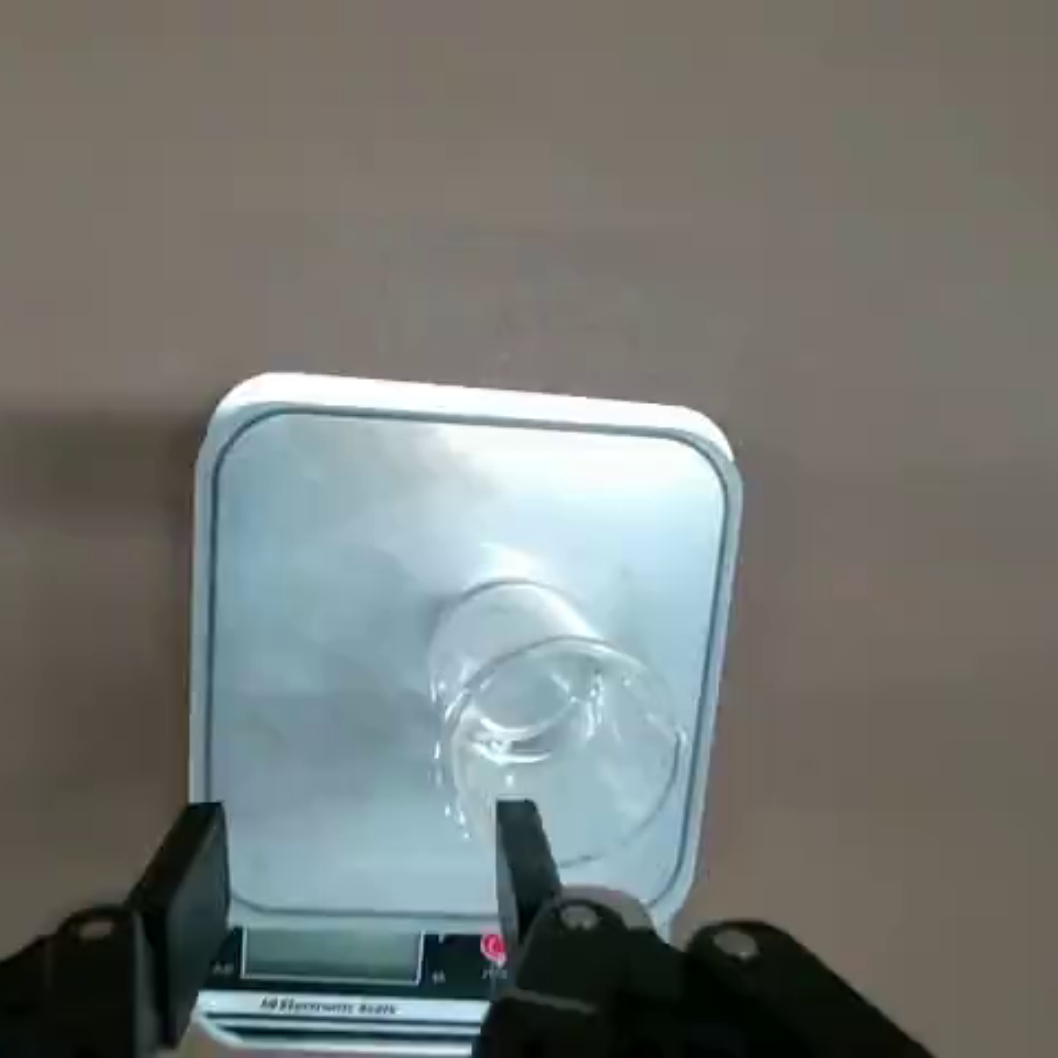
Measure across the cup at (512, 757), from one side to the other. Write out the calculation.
Real span ≈ 6.6 cm
Edge pixels: (459, 821), (608, 644)
Span in the image = √((608 - 459)² + (821 - 644)²) = 231 px
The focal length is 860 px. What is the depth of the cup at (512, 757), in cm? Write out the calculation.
Distance from the camera = focal length × real span / span in the image = 860 × 6.6 / 231 = 24.6 cm
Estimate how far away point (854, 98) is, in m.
0.24
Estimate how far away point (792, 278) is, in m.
0.25
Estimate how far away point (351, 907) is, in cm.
24.8
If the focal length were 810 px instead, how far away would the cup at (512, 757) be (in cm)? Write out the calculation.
Distance from the camera = focal length × real span / span in the image = 810 × 6.6 / 231 = 23.1 cm
